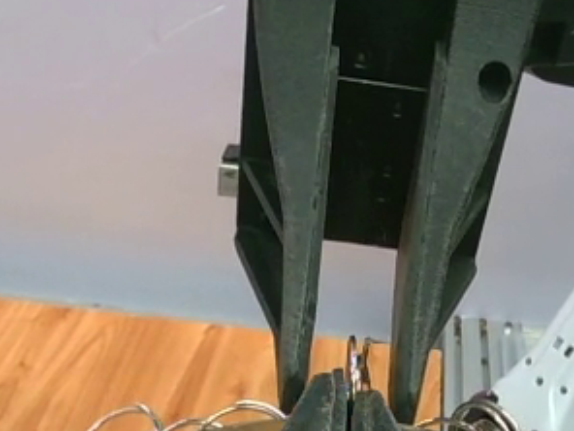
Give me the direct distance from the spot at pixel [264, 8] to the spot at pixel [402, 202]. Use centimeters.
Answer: about 7.0 centimeters
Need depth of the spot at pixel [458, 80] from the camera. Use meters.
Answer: about 0.173 meters
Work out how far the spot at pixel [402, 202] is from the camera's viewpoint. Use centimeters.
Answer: about 21.8 centimeters
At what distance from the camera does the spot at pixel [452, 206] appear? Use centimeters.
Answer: about 16.8 centimeters
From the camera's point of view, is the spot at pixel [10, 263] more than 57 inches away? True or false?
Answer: false
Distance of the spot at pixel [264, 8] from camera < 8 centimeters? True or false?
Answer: false
